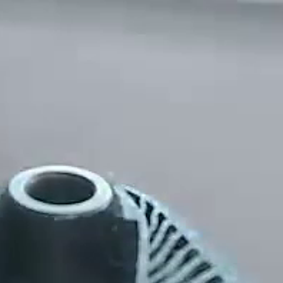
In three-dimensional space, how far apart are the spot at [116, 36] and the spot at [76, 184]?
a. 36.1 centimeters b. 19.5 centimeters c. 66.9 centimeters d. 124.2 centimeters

a.

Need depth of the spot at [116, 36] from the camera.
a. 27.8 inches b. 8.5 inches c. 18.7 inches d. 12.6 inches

c.

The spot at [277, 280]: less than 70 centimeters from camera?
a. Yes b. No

a.

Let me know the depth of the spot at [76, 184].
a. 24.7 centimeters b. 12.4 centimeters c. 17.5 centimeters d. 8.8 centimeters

b.

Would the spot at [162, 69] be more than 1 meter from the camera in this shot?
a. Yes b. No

b.

